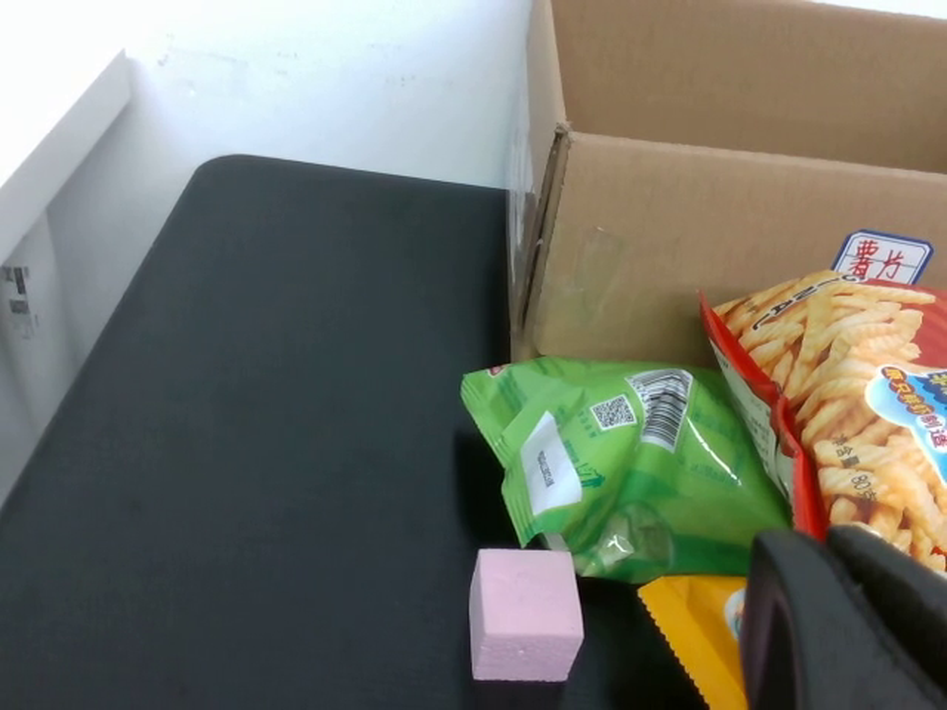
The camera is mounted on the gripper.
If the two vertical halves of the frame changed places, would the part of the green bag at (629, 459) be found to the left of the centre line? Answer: yes
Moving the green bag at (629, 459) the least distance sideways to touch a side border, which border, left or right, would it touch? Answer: right
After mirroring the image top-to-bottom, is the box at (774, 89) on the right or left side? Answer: right
